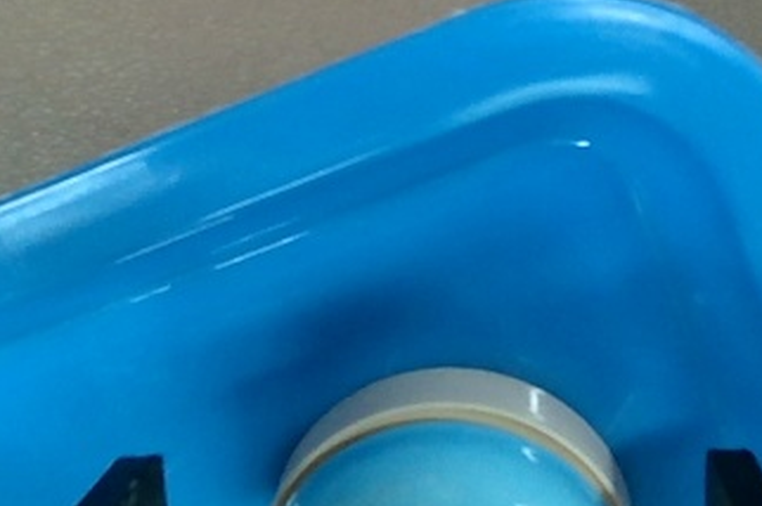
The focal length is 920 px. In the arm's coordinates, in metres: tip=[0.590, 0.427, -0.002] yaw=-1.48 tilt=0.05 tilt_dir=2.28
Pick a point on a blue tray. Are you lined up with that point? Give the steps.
Blue tray: pixel (566, 192)
Where the gripper would land: (435, 469)
Offset right in the image ≈ 0.023 m
Offset up in the image ≈ 0.051 m
Image right, in the arm's axes = (cos(yaw), sin(yaw)) = (cos(-1.48), sin(-1.48)) = (0.091, -0.996)
Image up, in the arm's axes = (-sin(yaw), cos(yaw)) = (0.996, 0.091)
Move = offset right × image right + offset up × image up = 0.023 × (0.091, -0.996) + 0.051 × (0.996, 0.091) = (0.053, -0.018) m
New position = tip + move = (0.590, 0.427) + (0.053, -0.018) = (0.643, 0.409) m
Distance to move = √(0.053² + (-0.018)²) = 0.056 m
Lined up (within 0.02 m)? 0.056 ≥ 0.02, so no
